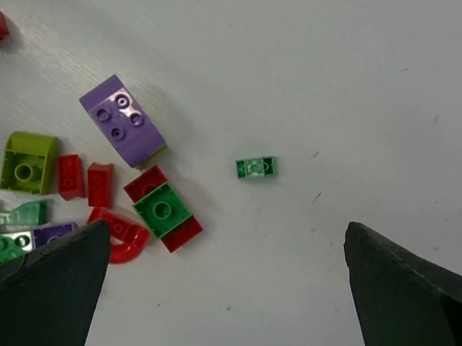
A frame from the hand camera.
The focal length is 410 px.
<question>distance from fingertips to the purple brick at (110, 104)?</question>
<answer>roughly 0.173 m</answer>
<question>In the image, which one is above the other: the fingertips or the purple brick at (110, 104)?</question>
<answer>the purple brick at (110, 104)</answer>
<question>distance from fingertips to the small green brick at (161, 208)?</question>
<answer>roughly 0.169 m</answer>
